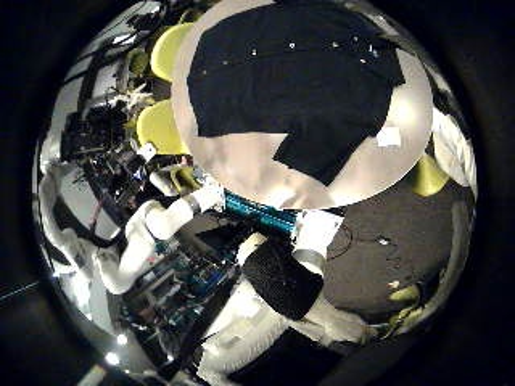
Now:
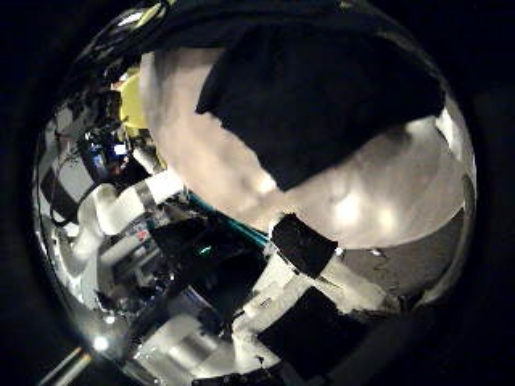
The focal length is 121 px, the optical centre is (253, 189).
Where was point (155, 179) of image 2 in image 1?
[201, 192]
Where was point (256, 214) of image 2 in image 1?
[291, 199]
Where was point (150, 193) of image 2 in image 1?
[198, 203]
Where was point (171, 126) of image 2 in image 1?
[225, 153]
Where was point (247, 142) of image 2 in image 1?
[287, 162]
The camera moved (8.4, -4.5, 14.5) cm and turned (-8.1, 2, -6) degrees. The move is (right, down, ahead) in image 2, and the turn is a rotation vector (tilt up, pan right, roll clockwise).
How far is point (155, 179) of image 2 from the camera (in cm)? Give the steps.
Match in image 1: (201, 192)
Lens distortion: too large to triangulate
Depth ~ 32.8 cm
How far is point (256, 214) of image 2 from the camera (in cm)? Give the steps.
Match in image 1: (291, 199)
Lens distortion: small
With the camera's turn undone = (291, 199) rotated by (8.1, -2, 6) degrees = (286, 186)
Parallax in x = 286 - 256 = 30 px
Pixels from centre = 286 - 253 = 33 px
Depth = (focal length * move right - pixels from centre * move ahead) / parallax = (121 * 8.4 - 33 * 14.5) / 30 = (1016.4 - 478.5) / 30 = 537.9 / 30 = 17.9 cm
